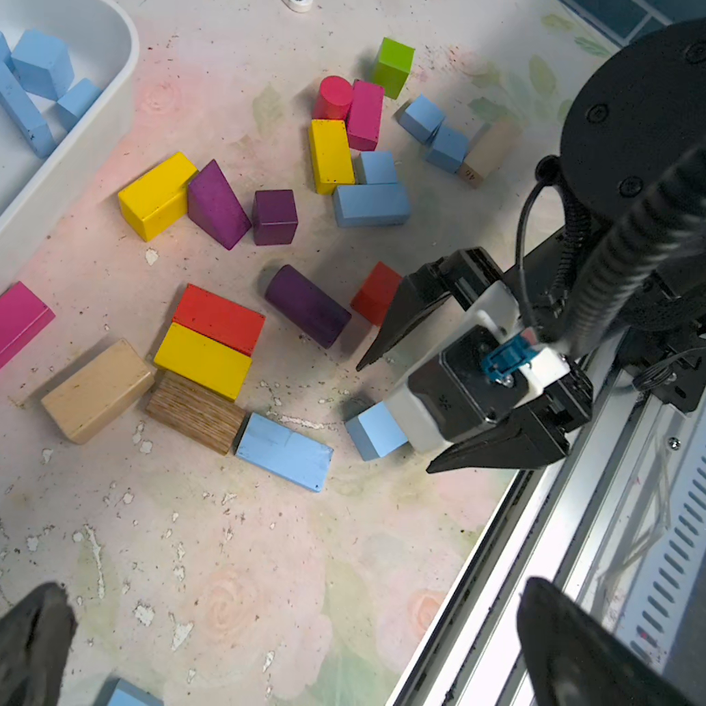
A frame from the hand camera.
(1) how far the purple wooden cylinder at [303, 303] from the blue block at [281, 451]
Solution: My estimate is 9.4cm.
(2) I'd like the real length of the yellow rectangular brick at [153, 200], please.
Solution: It measures roughly 6.0cm.
(3) How far off is the purple wooden cylinder at [303, 303] from whoever took this picture?
Solution: Its depth is about 31.9cm.
(4) Work out how far the blue block at [281, 451] is from the camera's viewpoint.
Solution: I'd estimate 29.8cm.
